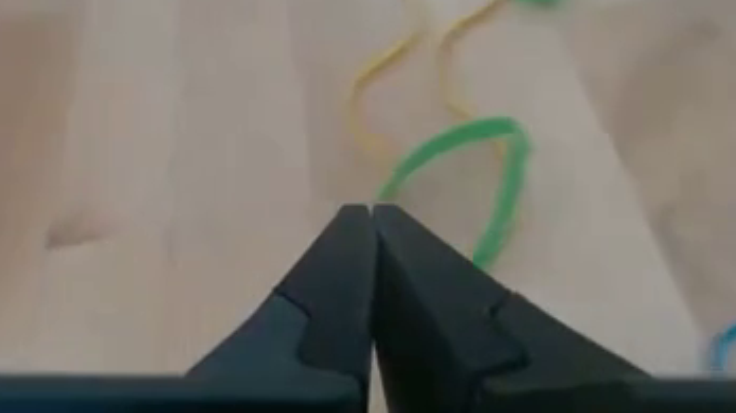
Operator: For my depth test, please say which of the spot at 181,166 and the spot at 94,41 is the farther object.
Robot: The spot at 94,41, I'd say.
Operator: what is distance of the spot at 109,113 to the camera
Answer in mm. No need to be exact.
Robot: That's 255 millimetres.
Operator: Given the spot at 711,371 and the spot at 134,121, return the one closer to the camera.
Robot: Closer: the spot at 711,371
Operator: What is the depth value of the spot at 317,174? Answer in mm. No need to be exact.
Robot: Estimated at 225 millimetres.
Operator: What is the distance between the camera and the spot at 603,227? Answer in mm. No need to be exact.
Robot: I'd estimate 201 millimetres.
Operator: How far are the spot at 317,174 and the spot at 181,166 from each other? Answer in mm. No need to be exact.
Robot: Close to 49 millimetres.
